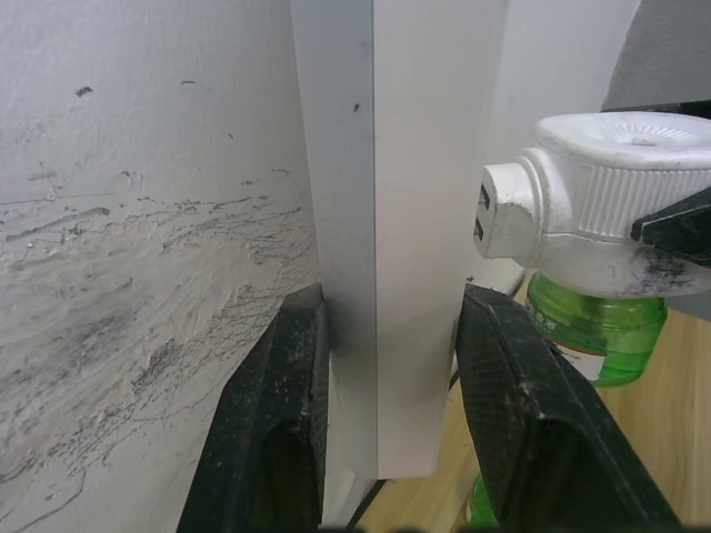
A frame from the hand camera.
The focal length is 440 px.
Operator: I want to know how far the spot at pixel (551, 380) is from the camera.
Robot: 6.4 cm.
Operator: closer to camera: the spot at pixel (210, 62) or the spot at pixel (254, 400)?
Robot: The spot at pixel (254, 400).
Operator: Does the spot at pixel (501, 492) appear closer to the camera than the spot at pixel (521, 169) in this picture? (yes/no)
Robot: Yes.
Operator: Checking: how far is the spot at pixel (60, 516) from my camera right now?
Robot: 13.6 cm.
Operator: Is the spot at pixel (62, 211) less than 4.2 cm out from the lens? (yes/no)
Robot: No.
